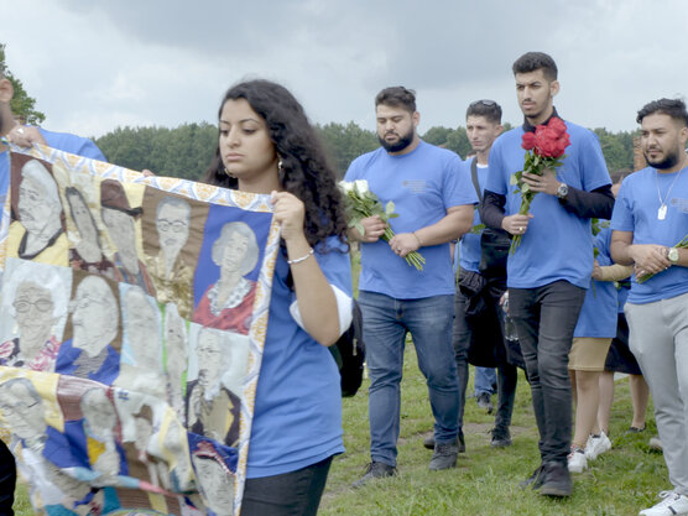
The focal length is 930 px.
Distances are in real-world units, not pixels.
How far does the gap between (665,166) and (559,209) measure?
75 cm

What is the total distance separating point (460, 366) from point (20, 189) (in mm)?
5176

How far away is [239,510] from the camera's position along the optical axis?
3099 millimetres

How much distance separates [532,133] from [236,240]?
341 cm

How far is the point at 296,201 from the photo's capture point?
10.3ft

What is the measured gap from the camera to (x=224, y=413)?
3.09m

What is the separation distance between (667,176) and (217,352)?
3828mm

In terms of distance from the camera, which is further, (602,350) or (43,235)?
(602,350)

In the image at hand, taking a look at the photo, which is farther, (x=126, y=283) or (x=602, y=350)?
(x=602, y=350)

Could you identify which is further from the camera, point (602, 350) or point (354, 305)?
point (602, 350)

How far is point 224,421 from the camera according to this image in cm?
309

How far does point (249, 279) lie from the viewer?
3.14 m

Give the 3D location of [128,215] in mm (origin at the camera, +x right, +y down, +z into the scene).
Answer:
(-744, -145, 3289)

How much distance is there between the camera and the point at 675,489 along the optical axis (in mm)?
5693

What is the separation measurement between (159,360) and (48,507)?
0.69m

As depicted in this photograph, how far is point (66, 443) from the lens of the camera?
3.30 metres

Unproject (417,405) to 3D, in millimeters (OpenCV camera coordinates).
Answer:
(800, 1601, 10133)

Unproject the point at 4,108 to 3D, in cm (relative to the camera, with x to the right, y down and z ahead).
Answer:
(-150, -66, 426)

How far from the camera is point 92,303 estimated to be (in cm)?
332

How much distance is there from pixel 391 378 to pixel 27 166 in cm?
383

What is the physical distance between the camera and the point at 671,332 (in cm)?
563
